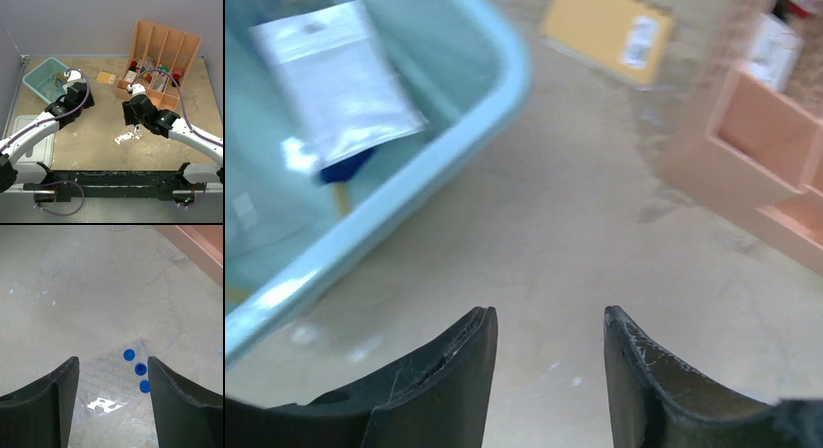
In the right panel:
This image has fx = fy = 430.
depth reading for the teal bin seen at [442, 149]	7.3 inches
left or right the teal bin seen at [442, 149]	left
